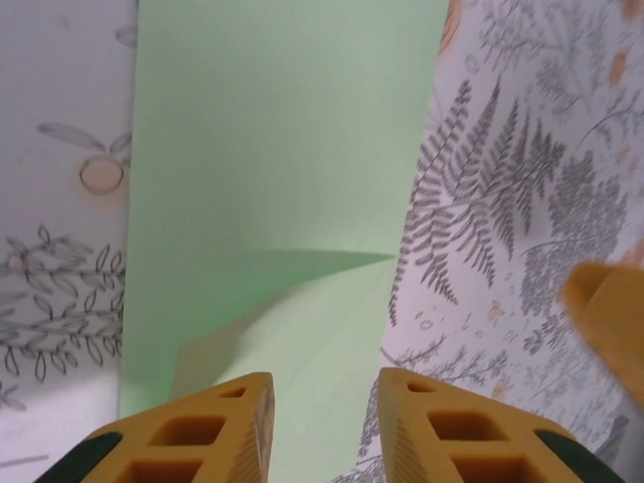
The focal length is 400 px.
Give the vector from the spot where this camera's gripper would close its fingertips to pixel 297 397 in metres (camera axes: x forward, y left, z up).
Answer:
(0.047, 0.009, -0.021)

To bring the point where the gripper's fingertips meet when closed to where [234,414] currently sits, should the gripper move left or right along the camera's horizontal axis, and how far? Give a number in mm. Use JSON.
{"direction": "left", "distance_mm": 17}

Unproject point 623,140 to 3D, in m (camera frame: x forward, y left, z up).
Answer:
(0.265, -0.207, 0.069)

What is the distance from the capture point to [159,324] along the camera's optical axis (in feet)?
0.339

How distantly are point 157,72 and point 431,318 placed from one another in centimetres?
14.6

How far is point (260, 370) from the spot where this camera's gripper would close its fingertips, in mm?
40

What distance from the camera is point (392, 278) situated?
155 millimetres

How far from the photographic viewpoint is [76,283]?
89mm

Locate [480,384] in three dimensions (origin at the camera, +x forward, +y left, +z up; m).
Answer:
(0.229, -0.095, -0.083)

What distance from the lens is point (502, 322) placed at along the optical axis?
22.5 cm

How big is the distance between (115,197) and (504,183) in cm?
16.8

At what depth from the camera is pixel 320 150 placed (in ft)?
0.392

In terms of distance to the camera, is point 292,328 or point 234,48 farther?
point 292,328

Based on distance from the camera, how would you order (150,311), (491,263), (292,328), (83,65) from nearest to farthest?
1. (83,65)
2. (150,311)
3. (292,328)
4. (491,263)

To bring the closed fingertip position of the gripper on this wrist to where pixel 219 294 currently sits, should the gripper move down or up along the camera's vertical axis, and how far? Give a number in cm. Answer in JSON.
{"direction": "up", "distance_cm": 2.0}

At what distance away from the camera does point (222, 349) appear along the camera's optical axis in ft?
0.384

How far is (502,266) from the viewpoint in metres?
0.207

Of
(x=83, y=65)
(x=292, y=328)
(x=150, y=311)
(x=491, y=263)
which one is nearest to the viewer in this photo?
(x=83, y=65)

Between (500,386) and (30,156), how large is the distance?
26.5 cm

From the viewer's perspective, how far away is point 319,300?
13.5cm

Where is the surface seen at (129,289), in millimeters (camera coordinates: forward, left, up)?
(96, 46, -12)

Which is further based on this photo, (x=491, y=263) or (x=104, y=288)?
(x=491, y=263)

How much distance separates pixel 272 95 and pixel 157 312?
0.212ft

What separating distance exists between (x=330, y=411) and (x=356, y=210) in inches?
3.12

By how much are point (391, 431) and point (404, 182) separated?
9.1 cm

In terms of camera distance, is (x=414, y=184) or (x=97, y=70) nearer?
(x=97, y=70)

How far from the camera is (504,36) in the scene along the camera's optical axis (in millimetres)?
159
